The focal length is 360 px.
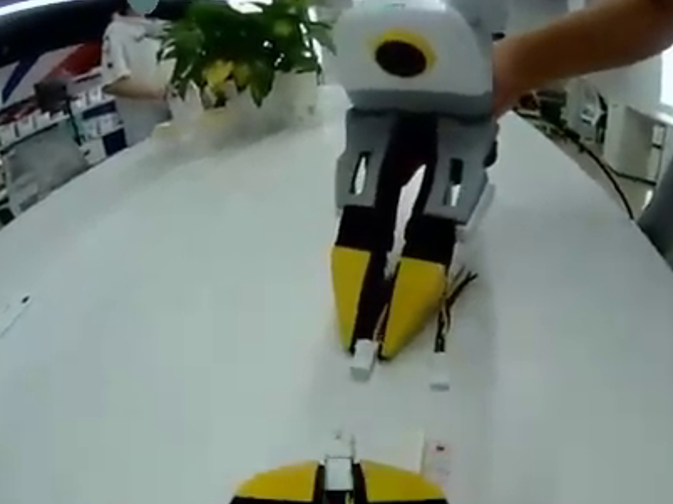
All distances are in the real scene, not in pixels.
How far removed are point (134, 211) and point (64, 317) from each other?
0.723 feet

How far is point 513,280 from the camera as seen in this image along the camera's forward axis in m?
0.205

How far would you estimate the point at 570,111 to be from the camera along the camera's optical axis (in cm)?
354.8

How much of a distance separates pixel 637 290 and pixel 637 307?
0.072 ft

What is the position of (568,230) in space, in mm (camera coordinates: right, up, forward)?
(196, 25, 255)

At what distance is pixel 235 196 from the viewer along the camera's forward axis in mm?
386

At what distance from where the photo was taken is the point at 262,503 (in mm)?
74

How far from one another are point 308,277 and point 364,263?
6.4 cm

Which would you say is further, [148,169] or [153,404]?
[148,169]

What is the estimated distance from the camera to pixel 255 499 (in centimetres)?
7.5

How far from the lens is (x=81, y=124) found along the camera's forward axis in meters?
3.676

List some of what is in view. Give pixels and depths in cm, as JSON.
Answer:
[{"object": "white round tabletop", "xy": [113, 385], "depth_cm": 16.1}, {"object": "white JST connector", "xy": [339, 464], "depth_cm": 10.2}, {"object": "potted plant", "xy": [238, 42], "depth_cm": 56.7}]

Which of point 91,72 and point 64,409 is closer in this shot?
point 64,409

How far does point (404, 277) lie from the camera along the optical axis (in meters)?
0.169

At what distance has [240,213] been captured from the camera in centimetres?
34.2

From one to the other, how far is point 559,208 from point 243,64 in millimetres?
552

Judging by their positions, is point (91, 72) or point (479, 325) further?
point (91, 72)

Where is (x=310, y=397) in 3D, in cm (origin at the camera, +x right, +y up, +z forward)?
(-1.2, -6.4, 14.7)
